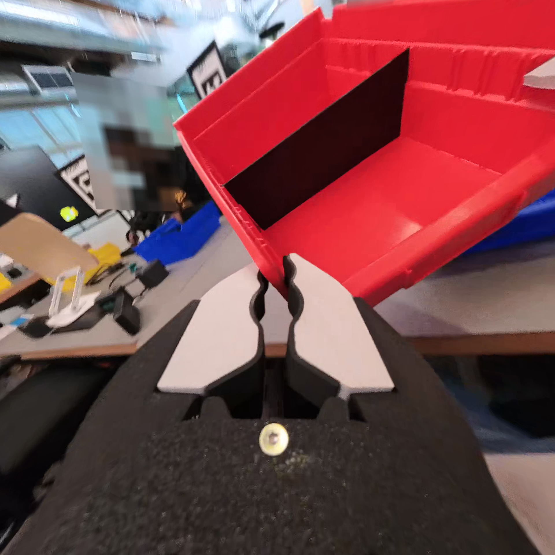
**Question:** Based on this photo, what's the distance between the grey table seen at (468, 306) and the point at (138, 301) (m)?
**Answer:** 0.730 meters

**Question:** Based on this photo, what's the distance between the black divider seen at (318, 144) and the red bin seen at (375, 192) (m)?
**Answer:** 0.072 meters

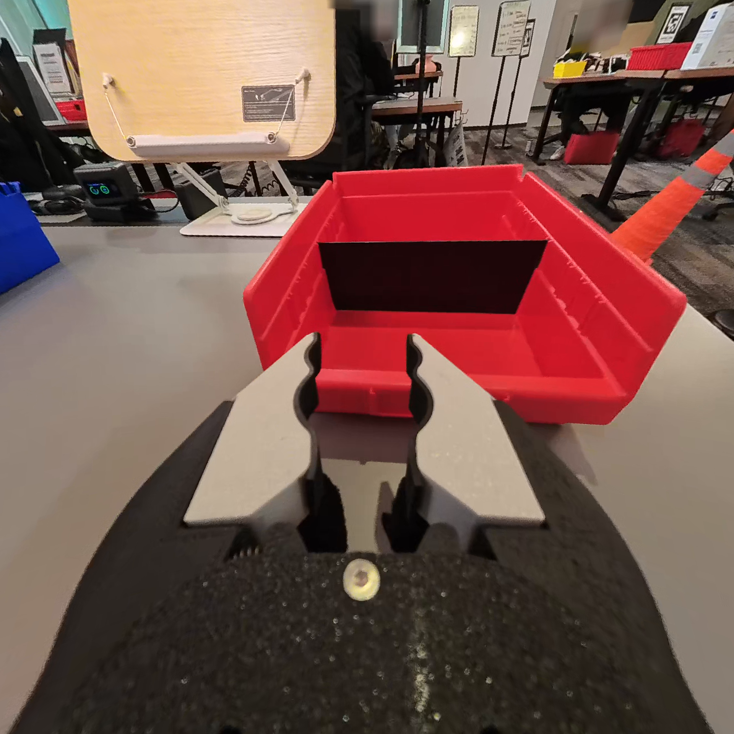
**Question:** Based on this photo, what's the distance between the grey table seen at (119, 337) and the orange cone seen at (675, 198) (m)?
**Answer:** 2.071 meters

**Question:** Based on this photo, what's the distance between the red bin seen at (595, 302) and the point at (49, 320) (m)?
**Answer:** 0.526 meters

